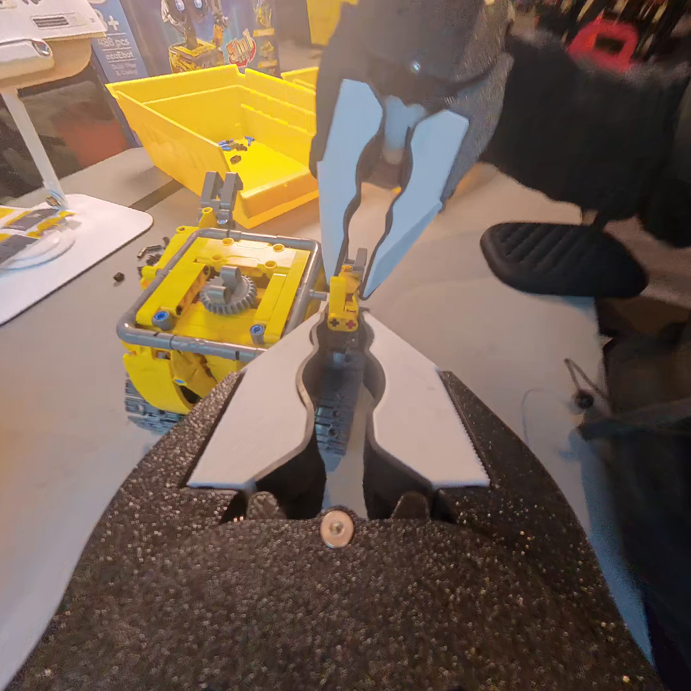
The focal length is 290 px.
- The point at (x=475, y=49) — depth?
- 13.8 centimetres
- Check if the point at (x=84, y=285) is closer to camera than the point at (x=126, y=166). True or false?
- true
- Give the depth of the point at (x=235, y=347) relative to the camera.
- 13.3 centimetres
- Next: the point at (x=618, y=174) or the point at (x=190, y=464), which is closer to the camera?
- the point at (x=190, y=464)
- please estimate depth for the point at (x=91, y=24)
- 29.4 centimetres
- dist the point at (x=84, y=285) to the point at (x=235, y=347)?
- 30.1 centimetres
